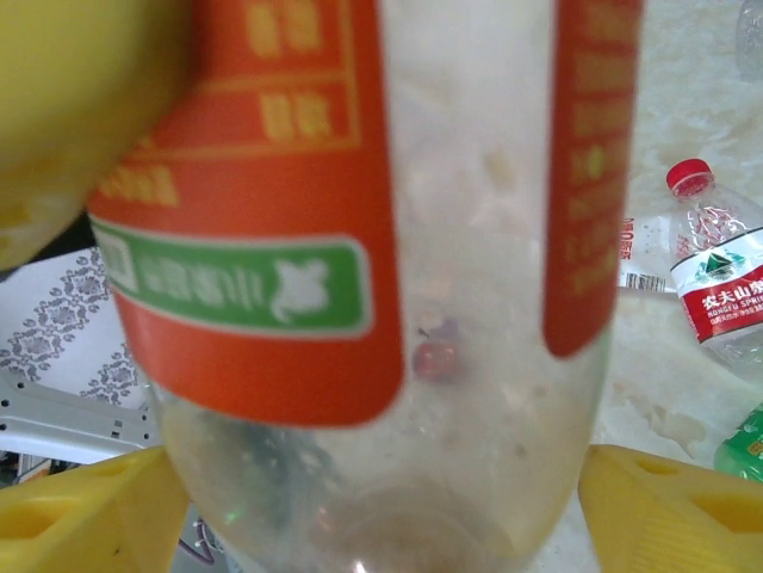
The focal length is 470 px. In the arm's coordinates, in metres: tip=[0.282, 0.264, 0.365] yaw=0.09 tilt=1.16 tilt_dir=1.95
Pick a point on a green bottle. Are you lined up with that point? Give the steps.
Green bottle: pixel (740, 454)
Going straight down, the gripper lands: below the image
Offset right in the image ≈ 0.077 m
Offset up in the image ≈ 0.062 m
Image right, in the arm's axes = (cos(yaw), sin(yaw)) = (cos(0.09), sin(0.09)) = (0.996, 0.090)
Image up, in the arm's axes = (-sin(yaw), cos(yaw)) = (-0.090, 0.996)
Move = offset right × image right + offset up × image up = 0.077 × (0.996, 0.090) + 0.062 × (-0.090, 0.996) = (0.071, 0.069) m
New position = tip + move = (0.282, 0.264) + (0.071, 0.069) = (0.353, 0.333) m
Length of the move = √(0.071² + 0.069²) = 0.099 m
Lined up (within 0.02 m)? 0.099 ≥ 0.02, so no
